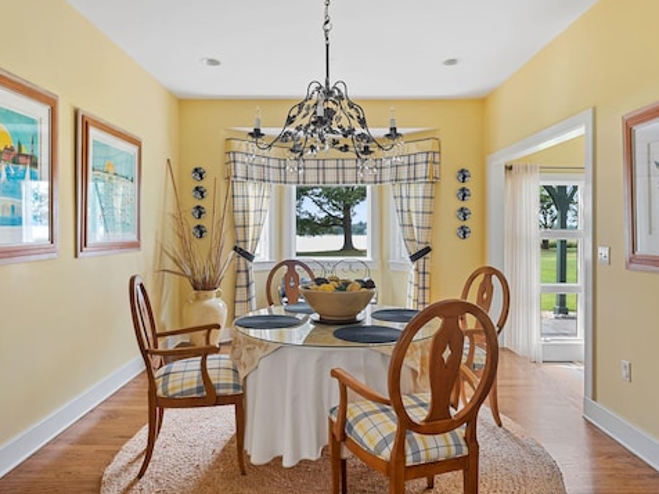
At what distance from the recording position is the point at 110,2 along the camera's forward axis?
2.94m

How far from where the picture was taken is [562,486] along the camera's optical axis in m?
2.33

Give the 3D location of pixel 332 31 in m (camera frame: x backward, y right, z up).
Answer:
(-3.36, 0.02, 1.55)

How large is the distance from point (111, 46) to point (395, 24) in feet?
7.02

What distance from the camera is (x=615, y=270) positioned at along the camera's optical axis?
2.93 meters

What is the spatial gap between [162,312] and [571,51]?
164 inches

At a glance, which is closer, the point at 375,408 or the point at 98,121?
the point at 375,408

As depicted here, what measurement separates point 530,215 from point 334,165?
7.25 feet

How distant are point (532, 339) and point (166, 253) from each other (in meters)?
3.77

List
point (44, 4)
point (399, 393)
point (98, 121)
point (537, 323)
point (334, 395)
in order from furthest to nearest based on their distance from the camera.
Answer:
point (537, 323)
point (98, 121)
point (44, 4)
point (334, 395)
point (399, 393)

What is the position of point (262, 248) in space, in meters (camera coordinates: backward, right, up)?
(-5.74, -0.82, -0.01)

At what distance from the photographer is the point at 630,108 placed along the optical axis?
273 cm

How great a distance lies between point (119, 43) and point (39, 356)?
7.78 ft

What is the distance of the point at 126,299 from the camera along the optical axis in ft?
12.7

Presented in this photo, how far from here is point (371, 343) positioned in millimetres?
2184

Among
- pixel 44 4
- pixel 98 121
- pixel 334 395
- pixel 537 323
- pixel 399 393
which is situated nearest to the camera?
pixel 399 393

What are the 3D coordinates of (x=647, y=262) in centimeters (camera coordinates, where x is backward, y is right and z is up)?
(-261, 174, -8)

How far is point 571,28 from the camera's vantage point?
331 cm

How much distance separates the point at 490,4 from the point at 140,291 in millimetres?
2729

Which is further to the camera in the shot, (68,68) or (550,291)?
(550,291)

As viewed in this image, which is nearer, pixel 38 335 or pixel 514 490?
pixel 514 490

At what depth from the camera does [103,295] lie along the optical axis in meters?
3.50

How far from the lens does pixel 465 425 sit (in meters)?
1.87
